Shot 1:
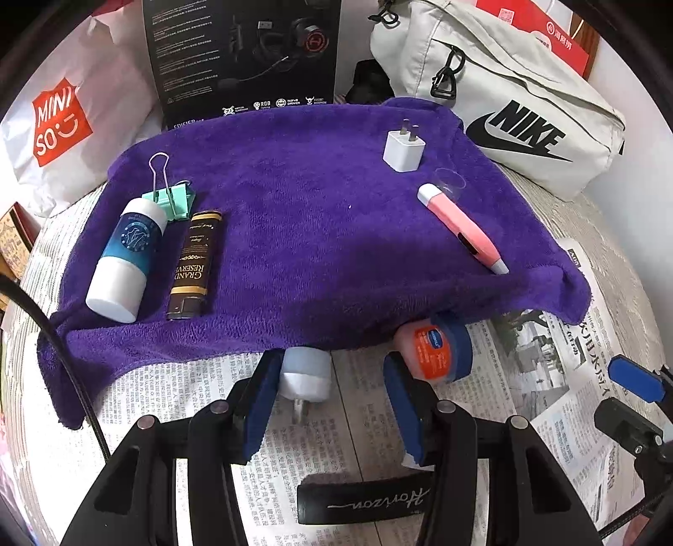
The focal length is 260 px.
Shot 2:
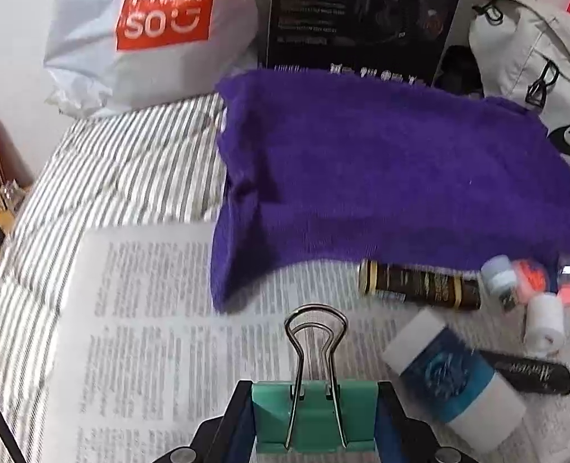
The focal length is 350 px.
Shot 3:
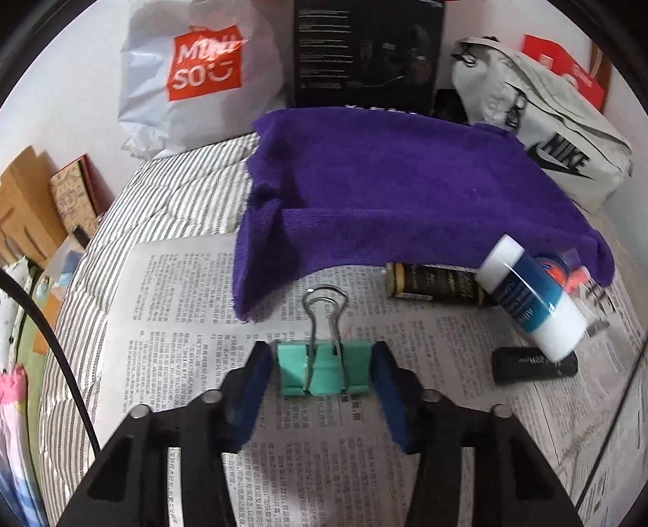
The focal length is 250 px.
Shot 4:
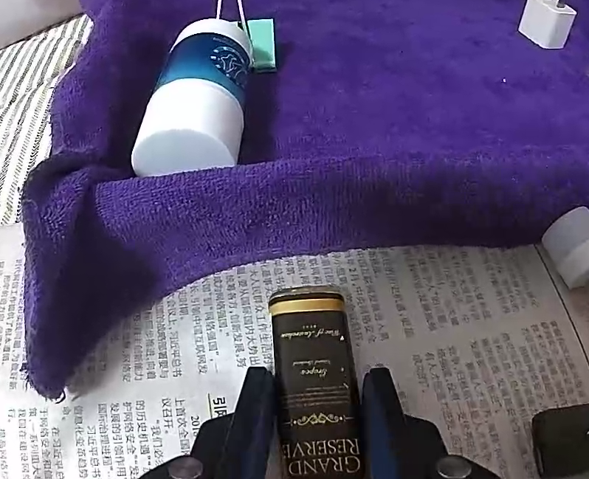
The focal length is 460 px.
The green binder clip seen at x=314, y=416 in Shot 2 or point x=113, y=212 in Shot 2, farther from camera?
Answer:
Point x=113, y=212 in Shot 2
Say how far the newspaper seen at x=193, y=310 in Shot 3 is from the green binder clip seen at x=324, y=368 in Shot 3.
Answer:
About 8.3 cm
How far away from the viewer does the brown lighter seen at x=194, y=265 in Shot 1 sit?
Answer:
About 13.2 cm
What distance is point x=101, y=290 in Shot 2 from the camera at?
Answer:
About 18.6 cm
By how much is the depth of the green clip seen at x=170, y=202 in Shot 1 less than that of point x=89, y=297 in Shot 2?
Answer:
3.1 cm
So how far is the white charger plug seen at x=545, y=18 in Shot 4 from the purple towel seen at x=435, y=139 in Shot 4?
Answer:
About 14.2 cm
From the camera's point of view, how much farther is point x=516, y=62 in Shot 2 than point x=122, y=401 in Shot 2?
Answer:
About 16.7 cm
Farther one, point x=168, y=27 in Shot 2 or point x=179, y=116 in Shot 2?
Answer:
Point x=179, y=116 in Shot 2
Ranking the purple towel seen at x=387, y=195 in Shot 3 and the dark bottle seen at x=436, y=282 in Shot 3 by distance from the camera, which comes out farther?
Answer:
The purple towel
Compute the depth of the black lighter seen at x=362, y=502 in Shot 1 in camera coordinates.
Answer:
About 8.5 cm
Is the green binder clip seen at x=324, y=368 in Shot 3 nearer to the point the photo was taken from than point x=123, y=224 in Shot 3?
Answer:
Yep
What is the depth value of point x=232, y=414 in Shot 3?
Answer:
About 6.5 cm
